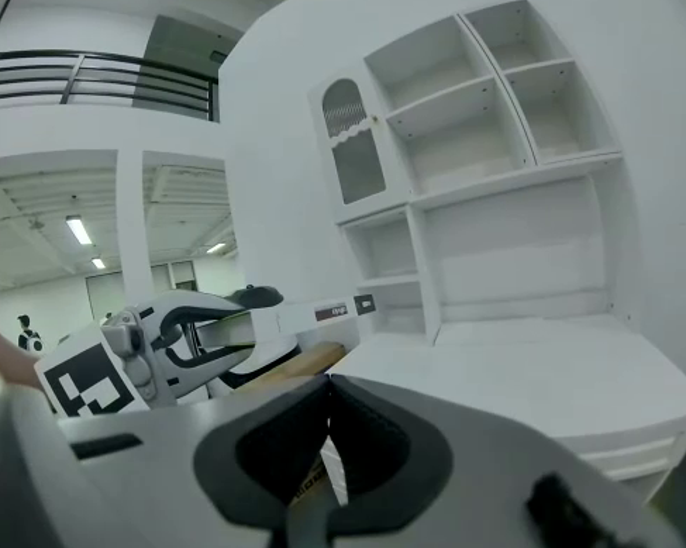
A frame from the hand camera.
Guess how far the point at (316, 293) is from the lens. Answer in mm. 1292
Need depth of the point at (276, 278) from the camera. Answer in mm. 1498
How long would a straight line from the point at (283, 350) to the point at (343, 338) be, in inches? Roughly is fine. 14
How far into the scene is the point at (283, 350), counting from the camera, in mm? 1172
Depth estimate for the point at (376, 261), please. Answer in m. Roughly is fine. 1.03
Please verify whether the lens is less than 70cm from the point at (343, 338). no
